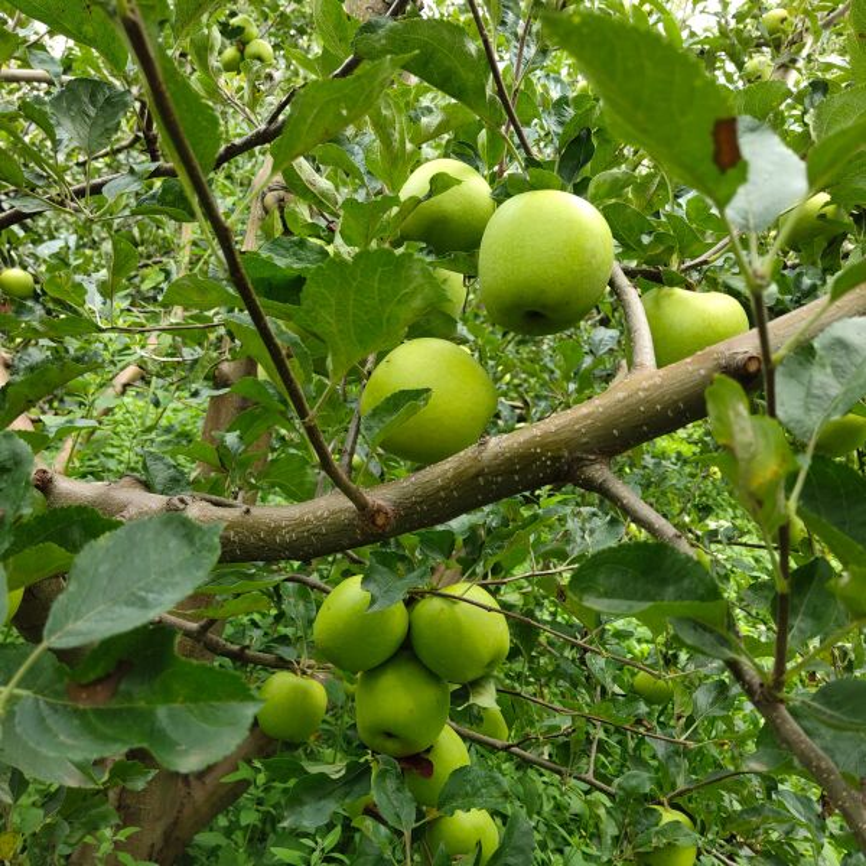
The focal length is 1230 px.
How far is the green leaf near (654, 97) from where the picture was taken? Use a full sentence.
The distance between the lens and the green leaf near (654, 97) is 38.1 cm.
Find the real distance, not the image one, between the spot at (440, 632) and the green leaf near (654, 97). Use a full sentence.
The real-world distance between the spot at (440, 632) and the green leaf near (654, 97) is approximately 41.1 cm.
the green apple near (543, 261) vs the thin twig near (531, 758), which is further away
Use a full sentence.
From the camera's viewpoint, the farther of the green apple near (543, 261) and the thin twig near (531, 758) is the thin twig.
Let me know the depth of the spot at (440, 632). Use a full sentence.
The distance between the lens and the spot at (440, 632) is 72.1 cm.
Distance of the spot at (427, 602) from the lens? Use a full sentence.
The z-distance from the camera to the spot at (427, 602) is 73.9 cm.
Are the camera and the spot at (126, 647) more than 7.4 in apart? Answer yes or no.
Yes.
